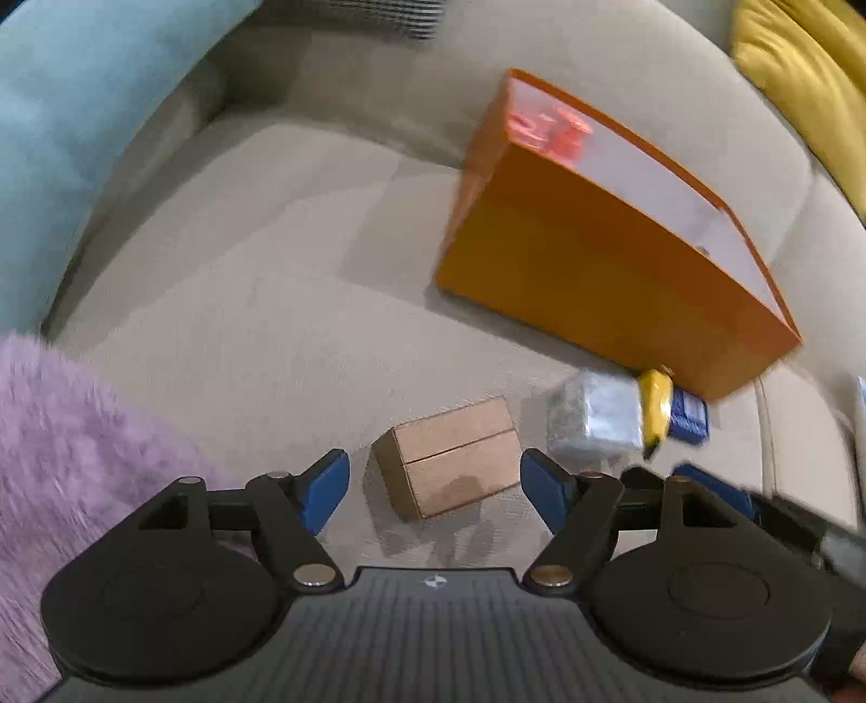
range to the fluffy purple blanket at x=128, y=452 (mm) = 173
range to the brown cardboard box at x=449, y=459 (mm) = 186
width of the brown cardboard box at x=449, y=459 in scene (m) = 0.045
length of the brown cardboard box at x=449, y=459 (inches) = 2.9
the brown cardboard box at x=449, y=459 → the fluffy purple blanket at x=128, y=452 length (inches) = 7.1
